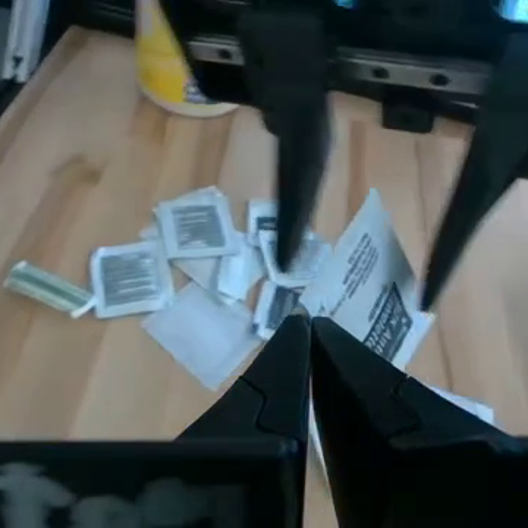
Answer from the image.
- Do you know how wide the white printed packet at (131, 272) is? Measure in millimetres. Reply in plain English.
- The white printed packet at (131, 272) measures 51 mm across.
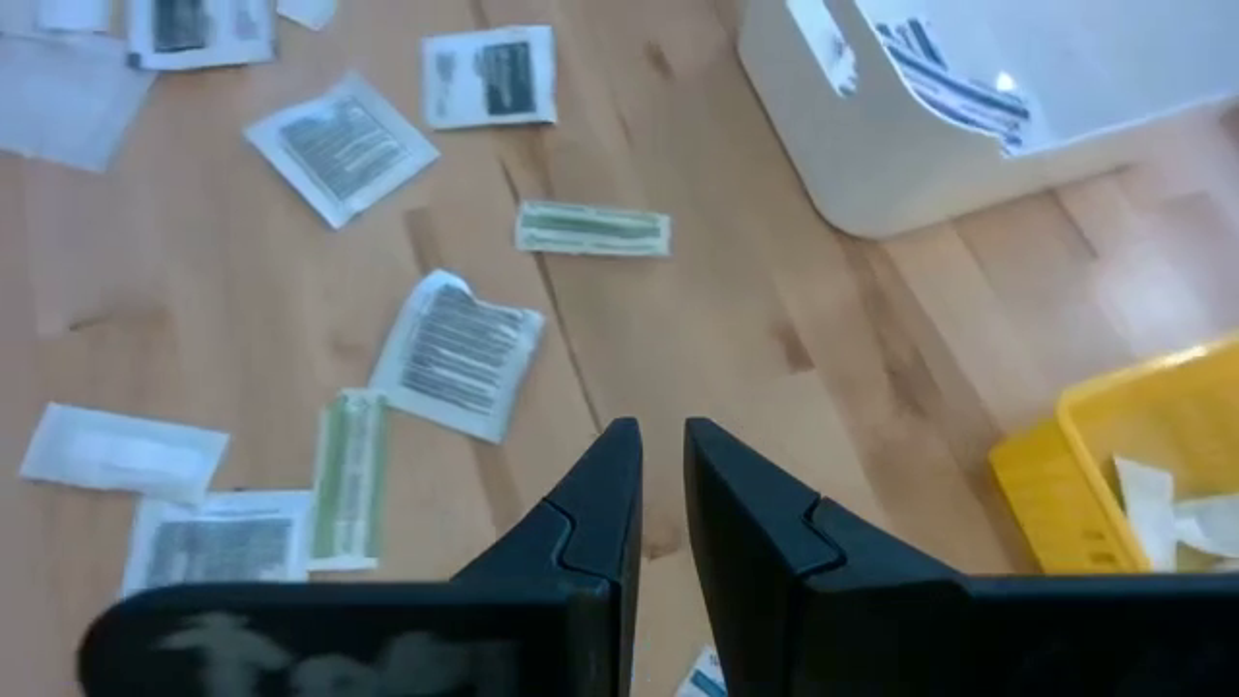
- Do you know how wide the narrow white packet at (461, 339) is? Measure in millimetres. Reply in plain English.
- The narrow white packet at (461, 339) measures 51 mm across.
